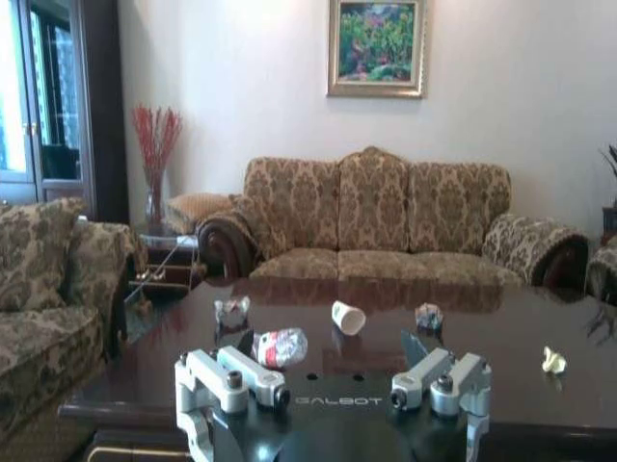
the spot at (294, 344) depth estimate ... 76.0 centimeters
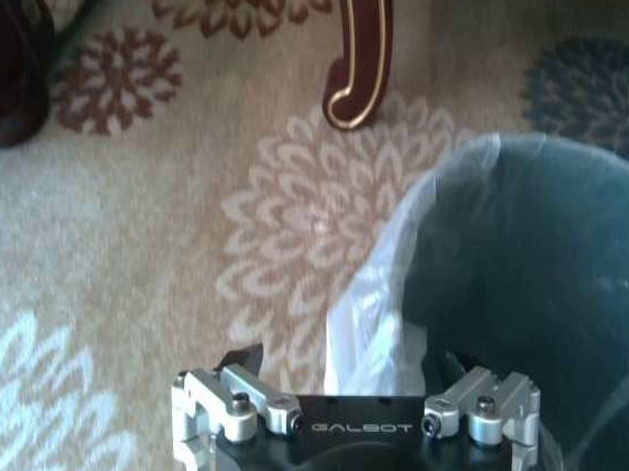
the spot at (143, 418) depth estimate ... 43.4 centimeters
